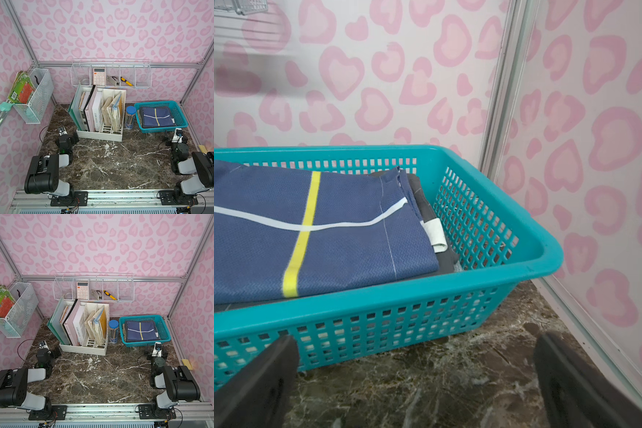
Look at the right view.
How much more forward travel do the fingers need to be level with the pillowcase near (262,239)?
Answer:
Approximately 10.3 cm.
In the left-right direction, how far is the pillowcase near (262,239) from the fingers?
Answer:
Left 12.3 cm.
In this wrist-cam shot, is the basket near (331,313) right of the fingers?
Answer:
Nope.
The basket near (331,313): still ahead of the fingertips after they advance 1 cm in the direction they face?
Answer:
Yep.
